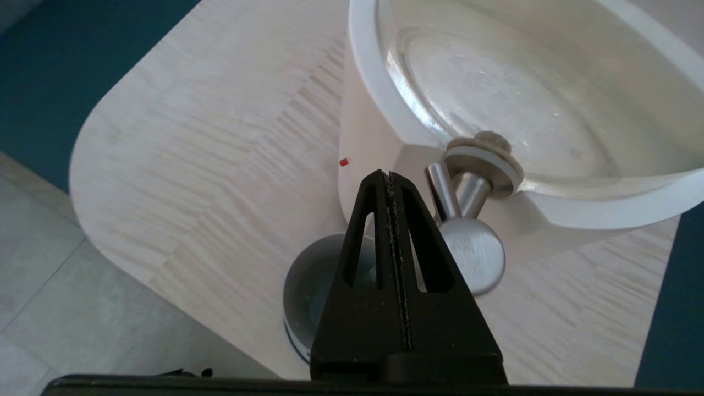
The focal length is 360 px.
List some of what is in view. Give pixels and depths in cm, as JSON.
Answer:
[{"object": "brushed-metal dispenser tap", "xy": [473, 256], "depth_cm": 10.7}]

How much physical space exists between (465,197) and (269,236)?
0.864ft

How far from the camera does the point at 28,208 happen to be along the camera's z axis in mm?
1208

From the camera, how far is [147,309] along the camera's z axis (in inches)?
43.09

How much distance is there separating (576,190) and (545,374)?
0.245m

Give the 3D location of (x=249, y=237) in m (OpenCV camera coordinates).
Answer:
(-0.103, 0.040, 0.366)

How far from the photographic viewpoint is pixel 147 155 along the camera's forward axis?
400 millimetres

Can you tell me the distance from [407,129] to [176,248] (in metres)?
0.307

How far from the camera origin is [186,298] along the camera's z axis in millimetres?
350

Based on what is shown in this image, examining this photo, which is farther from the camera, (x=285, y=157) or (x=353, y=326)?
(x=285, y=157)

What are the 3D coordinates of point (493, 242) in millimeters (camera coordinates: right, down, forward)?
(44, 13, 109)

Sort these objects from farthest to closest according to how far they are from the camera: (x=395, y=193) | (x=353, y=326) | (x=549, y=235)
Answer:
(x=549, y=235)
(x=395, y=193)
(x=353, y=326)

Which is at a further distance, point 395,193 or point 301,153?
point 301,153

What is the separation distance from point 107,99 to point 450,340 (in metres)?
0.496

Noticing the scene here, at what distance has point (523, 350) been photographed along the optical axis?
12.70 inches

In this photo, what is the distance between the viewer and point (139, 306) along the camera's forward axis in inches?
43.21

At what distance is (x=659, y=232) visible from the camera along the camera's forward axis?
1.185ft

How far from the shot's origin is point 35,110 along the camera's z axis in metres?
0.704
